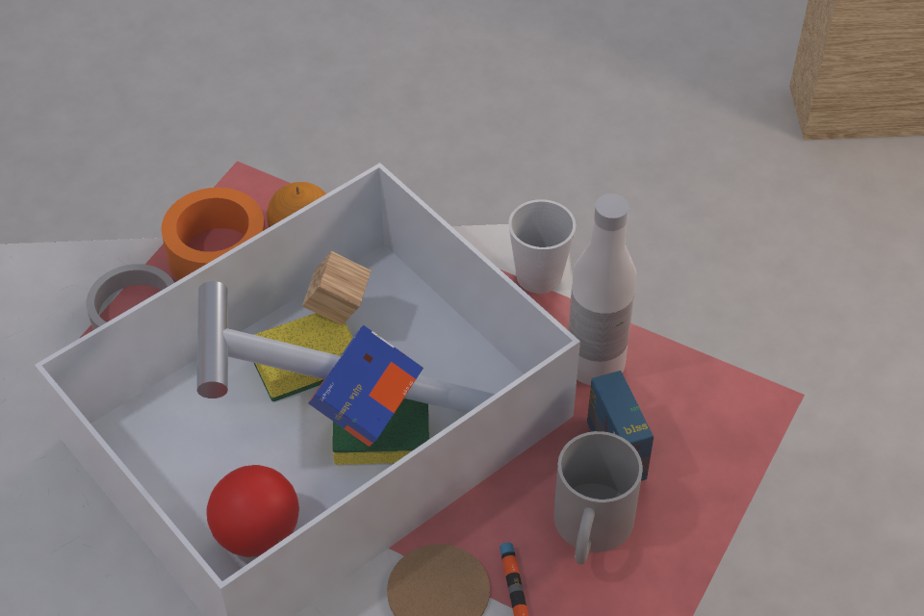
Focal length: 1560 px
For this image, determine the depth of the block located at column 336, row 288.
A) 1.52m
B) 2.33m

A

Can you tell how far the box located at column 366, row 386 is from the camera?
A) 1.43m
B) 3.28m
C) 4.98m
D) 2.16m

A

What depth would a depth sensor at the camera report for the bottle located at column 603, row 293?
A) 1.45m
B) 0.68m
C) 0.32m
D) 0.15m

A

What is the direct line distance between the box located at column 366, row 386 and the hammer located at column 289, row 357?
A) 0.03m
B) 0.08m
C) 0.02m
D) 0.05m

B

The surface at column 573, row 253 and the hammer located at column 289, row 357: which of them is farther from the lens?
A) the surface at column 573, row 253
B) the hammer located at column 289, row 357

A

